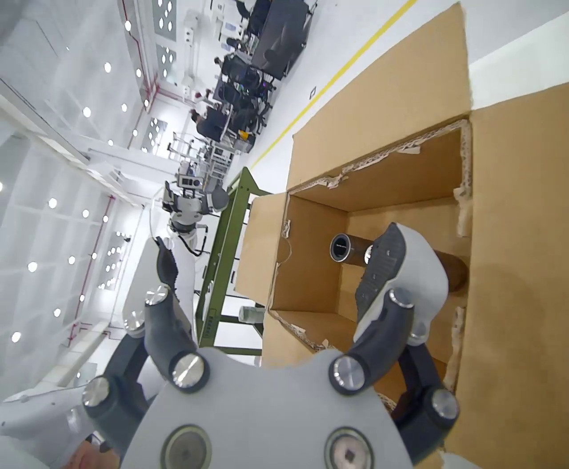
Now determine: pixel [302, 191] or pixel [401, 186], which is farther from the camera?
Pixel [302, 191].

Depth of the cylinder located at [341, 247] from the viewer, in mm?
388 millimetres.

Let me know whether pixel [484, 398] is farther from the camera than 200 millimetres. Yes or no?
No.

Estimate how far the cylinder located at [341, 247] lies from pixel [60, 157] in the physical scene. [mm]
6425 millimetres.

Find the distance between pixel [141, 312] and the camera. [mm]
78 millimetres.

